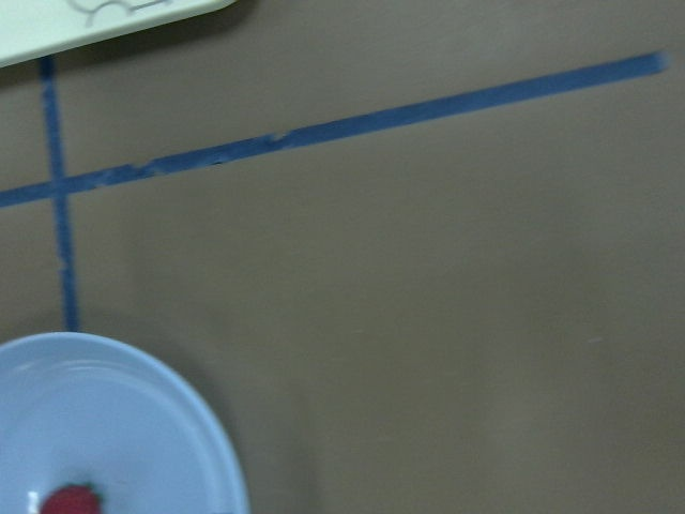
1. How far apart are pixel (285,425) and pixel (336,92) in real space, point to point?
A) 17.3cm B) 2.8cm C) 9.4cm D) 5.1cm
A) 17.3cm
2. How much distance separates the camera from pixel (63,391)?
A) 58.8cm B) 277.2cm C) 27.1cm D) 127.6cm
C) 27.1cm
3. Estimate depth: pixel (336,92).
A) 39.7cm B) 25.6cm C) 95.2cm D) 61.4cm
B) 25.6cm
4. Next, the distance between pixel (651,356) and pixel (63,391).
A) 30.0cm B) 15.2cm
A) 30.0cm
